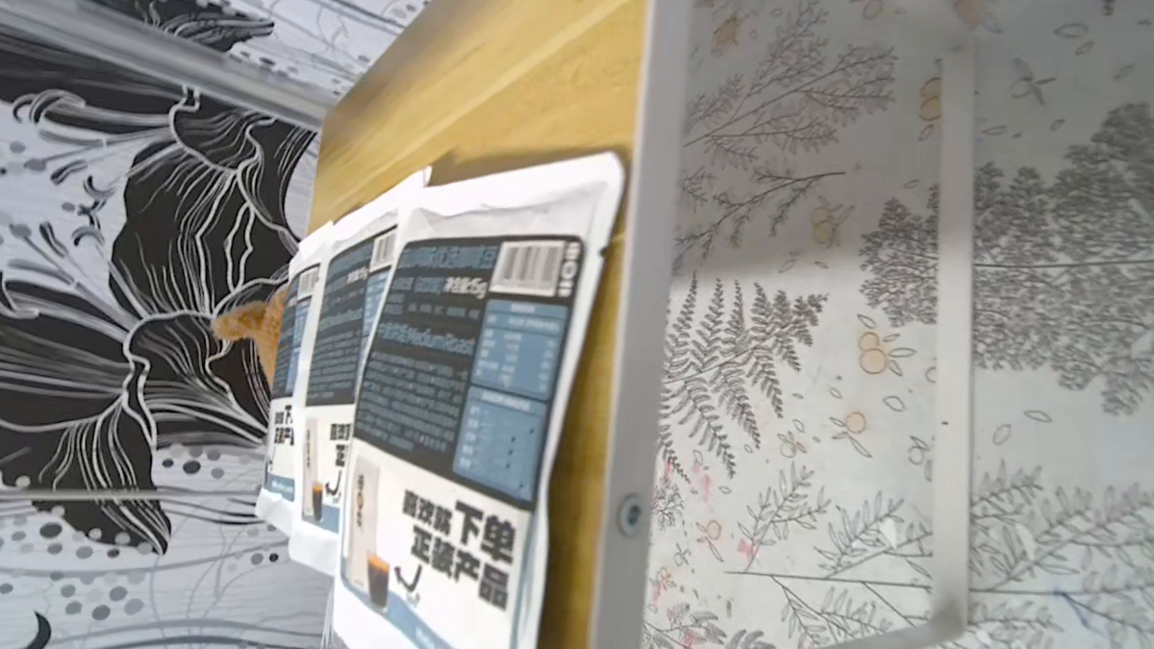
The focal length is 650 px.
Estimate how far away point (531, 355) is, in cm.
14.1
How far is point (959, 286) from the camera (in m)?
0.238
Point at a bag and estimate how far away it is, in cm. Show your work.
Position in the image: (357, 272)
Opposite edges: (295, 560), (382, 194)
Size in pixels = √((382 − 295)² + (560 − 194)²) = 376 px
Physical size ≈ 13.6 cm
Distance from the camera = focal length × physical size / size in pixels = 650 × 13.6 / 376 = 23.5 cm
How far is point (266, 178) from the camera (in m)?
0.800
